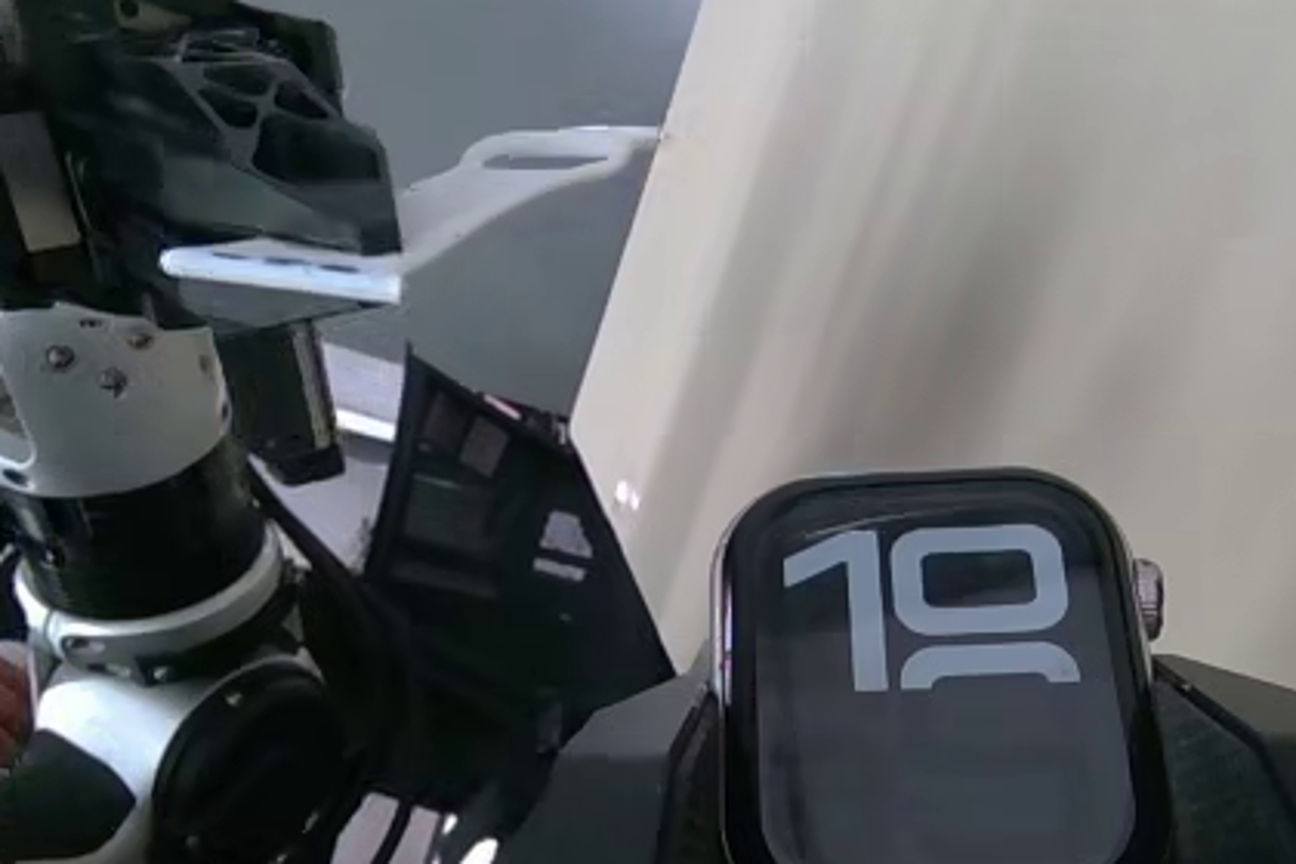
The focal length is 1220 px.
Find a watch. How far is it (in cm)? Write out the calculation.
Position in the image: (933, 711)
Endpoints: (722, 725), (1153, 705)
Span in the image = sqrt((1153 - 722)^2 + (725 - 705)^2) = 431 px
Real span ≈ 3.4 cm
Distance = focal length * real span / span in the image = 1220 * 3.4 / 431 = 9.6 cm
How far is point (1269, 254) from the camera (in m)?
0.192
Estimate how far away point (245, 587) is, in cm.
31.5
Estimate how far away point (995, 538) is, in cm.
10.3
